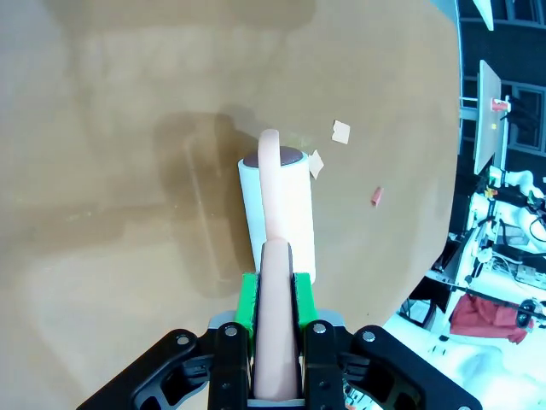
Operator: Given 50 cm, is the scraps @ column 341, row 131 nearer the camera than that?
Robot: Yep
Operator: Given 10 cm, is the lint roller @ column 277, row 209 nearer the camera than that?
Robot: Nope
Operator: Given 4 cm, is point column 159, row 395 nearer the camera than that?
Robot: Nope
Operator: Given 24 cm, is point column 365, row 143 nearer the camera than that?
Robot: Nope
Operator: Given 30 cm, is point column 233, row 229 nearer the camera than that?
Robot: Yep
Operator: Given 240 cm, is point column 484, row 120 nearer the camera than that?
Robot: Yep
